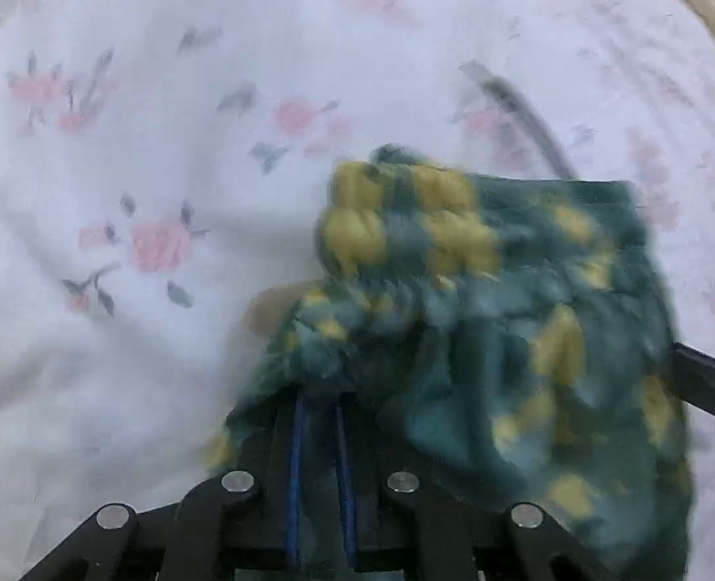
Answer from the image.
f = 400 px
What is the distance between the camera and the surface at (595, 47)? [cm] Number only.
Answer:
25.9
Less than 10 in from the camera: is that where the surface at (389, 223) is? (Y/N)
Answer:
Y
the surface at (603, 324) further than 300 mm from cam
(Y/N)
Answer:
N
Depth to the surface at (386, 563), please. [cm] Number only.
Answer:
6.3
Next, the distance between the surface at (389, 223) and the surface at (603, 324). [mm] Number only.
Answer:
90
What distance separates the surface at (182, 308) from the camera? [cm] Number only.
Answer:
13.1
